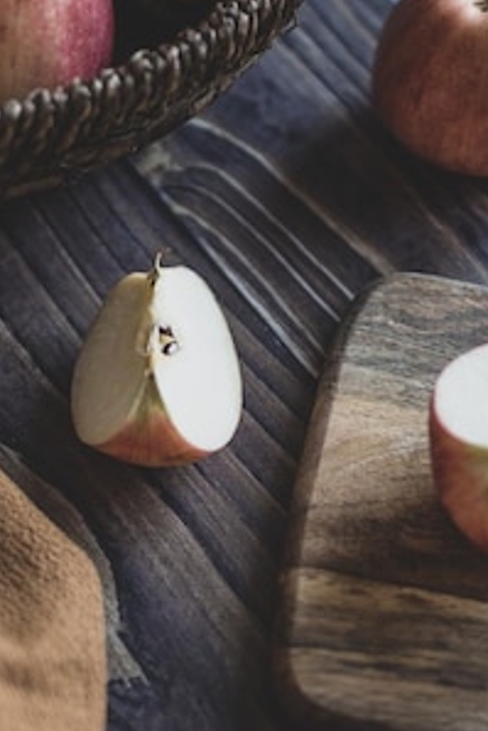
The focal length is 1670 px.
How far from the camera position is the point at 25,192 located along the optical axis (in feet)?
2.28

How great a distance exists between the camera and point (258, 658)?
64 cm

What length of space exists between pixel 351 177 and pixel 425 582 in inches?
9.1

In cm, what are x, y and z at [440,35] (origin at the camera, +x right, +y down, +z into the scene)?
(9, -15, 78)

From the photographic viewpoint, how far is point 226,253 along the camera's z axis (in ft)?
2.52

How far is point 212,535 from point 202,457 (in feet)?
0.11

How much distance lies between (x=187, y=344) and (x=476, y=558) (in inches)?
5.7

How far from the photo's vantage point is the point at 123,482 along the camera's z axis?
0.69 metres

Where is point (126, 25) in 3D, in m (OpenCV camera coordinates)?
(-0.05, -0.16, 0.77)

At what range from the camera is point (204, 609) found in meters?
0.65

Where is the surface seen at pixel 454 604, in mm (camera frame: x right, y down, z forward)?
(82, 93, 655)

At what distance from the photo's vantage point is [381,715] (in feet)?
2.03

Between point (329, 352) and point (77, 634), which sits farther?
point (329, 352)

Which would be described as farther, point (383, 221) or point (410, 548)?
point (383, 221)

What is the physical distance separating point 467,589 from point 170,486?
0.13m

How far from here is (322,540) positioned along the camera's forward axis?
66 centimetres

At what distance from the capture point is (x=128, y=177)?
79 cm

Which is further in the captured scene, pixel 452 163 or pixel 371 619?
pixel 452 163

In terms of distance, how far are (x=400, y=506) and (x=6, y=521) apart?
16 centimetres

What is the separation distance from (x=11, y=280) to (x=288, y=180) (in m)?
0.15

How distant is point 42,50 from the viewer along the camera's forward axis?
671 millimetres
